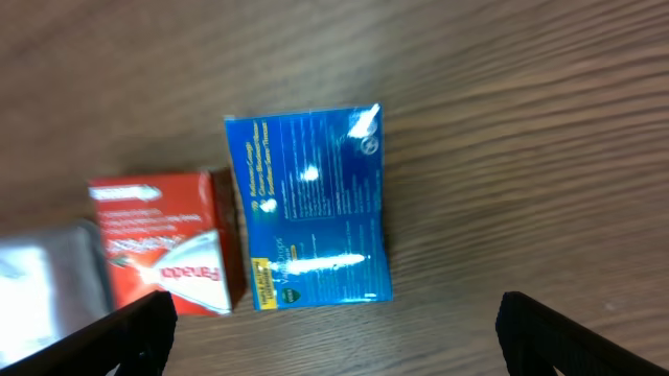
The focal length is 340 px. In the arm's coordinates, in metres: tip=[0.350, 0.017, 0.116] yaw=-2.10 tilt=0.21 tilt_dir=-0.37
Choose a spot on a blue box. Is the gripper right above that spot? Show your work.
Blue box: pixel (307, 155)
Spot straight below the gripper: (338, 215)
Error right in the image ≈ -0.016 m
Error up in the image ≈ 0.033 m
Image right, in the arm's axes = (cos(yaw), sin(yaw)) = (cos(-2.10), sin(-2.10)) = (-0.505, -0.863)
Image up, in the arm's axes = (-sin(yaw), cos(yaw)) = (0.863, -0.505)
Move = error right · image right + error up · image up = -0.016 · (-0.505, -0.863) + 0.033 · (0.863, -0.505) = (0.037, -0.003) m
New position = tip + move = (0.350, 0.017) + (0.037, -0.003) = (0.387, 0.014) m
Length of the move = √(0.037² + (-0.003)²) = 0.037 m
Lined up (within 0.02 m)? 0.037 ≥ 0.02, so no
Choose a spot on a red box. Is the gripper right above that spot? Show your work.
Red box: pixel (165, 219)
Spot straight below the gripper: (338, 215)
Error right in the image ≈ -0.097 m
Error up in the image ≈ -0.005 m
Image right, in the arm's axes = (cos(yaw), sin(yaw)) = (cos(-2.10), sin(-2.10)) = (-0.505, -0.863)
Image up, in the arm's axes = (-sin(yaw), cos(yaw)) = (0.863, -0.505)
Move = error right · image right + error up · image up = -0.097 · (-0.505, -0.863) + (-0.005) · (0.863, -0.505) = (0.045, 0.086) m
New position = tip + move = (0.350, 0.017) + (0.045, 0.086) = (0.395, 0.103) m
Length of the move = √(0.045² + 0.086²) = 0.097 m
Lined up (within 0.02 m)? 0.097 ≥ 0.02, so no
